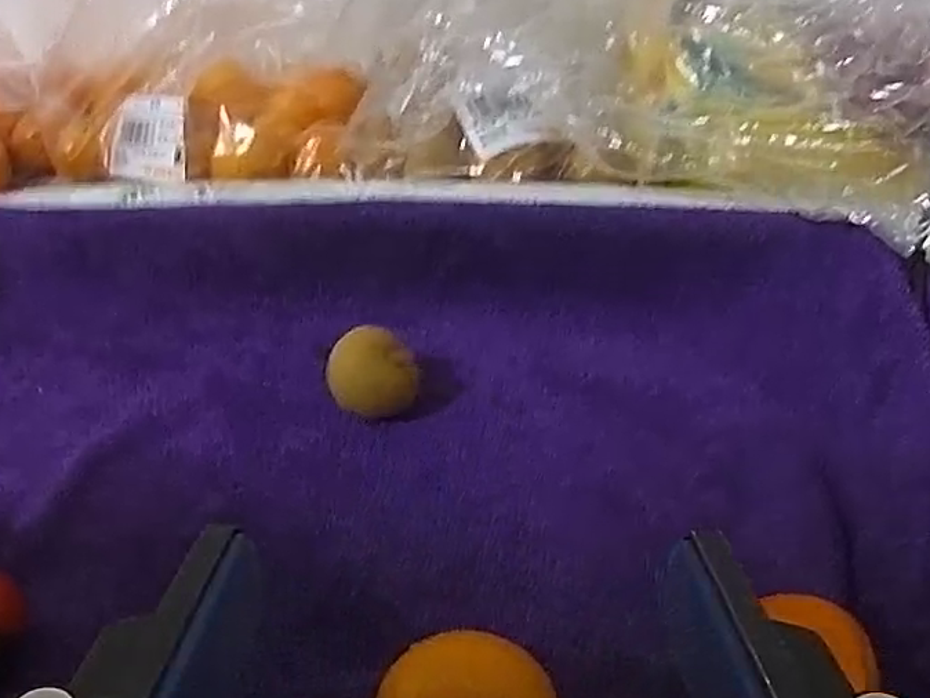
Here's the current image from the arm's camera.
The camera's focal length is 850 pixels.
Give the pixel coordinates of the purple towel.
(585, 384)

The small yellow-green fruit: how wide, in mm? Use a full sentence.
The small yellow-green fruit is approximately 28 mm in width.

